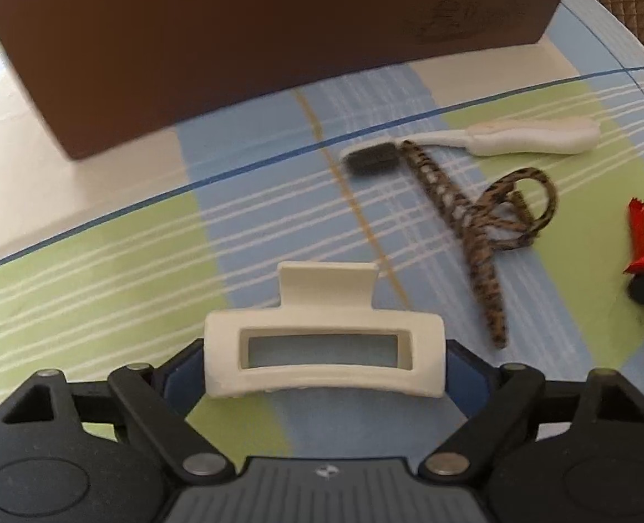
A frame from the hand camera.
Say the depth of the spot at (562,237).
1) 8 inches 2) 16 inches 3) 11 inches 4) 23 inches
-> 1)
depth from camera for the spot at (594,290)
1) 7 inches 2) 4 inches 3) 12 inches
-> 1)
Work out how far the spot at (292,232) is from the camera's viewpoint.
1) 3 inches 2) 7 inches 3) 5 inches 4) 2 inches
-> 2)
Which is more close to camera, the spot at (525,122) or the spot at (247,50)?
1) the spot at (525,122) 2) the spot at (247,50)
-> 2)
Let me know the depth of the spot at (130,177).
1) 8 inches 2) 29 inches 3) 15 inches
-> 1)
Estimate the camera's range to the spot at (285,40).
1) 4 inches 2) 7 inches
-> 2)
